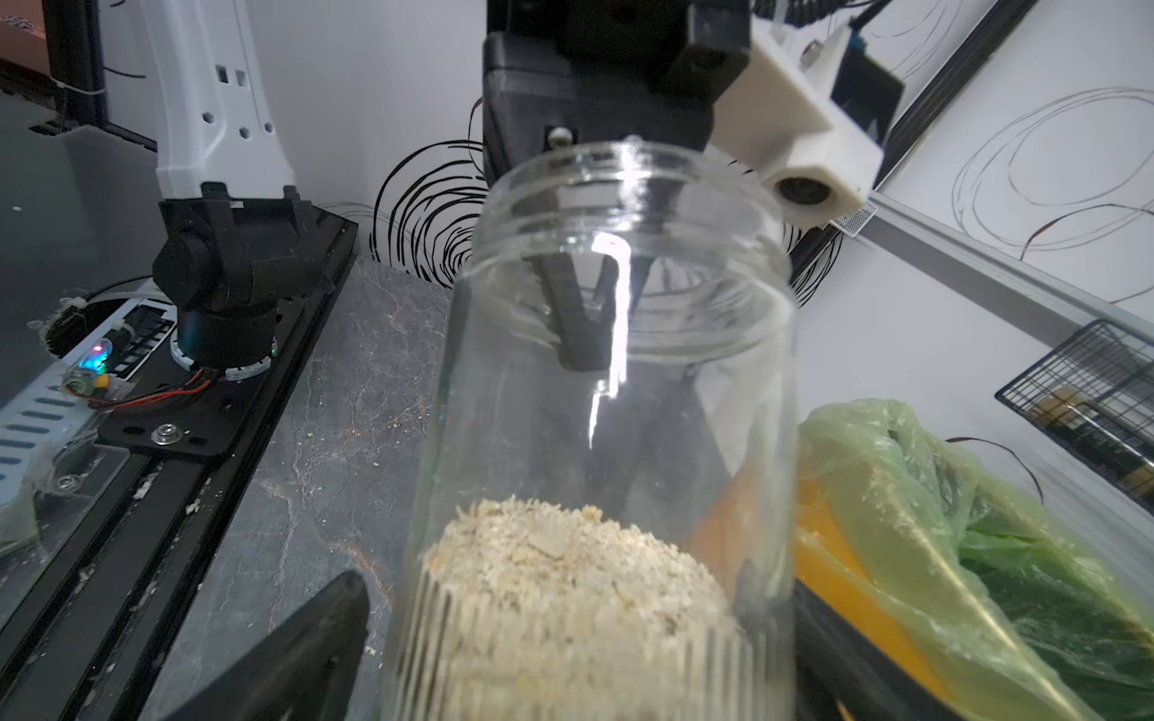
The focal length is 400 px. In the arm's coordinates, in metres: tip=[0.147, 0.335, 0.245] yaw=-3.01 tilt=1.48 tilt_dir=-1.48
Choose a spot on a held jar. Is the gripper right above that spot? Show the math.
Held jar: at (612, 375)
Going straight down, the gripper lands at: (567, 588)
Error right in the picture ≈ -0.021 m (as if seen from straight overhead; perspective puts the point's pixel right of the landing spot)
Error up in the picture ≈ -0.001 m
Picture right, in the arm's axes = (cos(yaw), sin(yaw)) = (cos(-3.01), sin(-3.01)) = (-0.991, -0.131)
Picture up, in the arm's axes = (-sin(yaw), cos(yaw)) = (0.131, -0.991)
Move = error right × picture right + error up × picture up = -0.021 × (-0.991, -0.131) + (-0.001) × (0.131, -0.991) = (0.021, 0.004) m
New position = tip + move = (0.147, 0.335) + (0.021, 0.004) = (0.168, 0.339) m
Distance to move = √(0.021² + 0.004²) = 0.021 m
Lined up (within 0.02 m)? 0.021 ≥ 0.02, so no
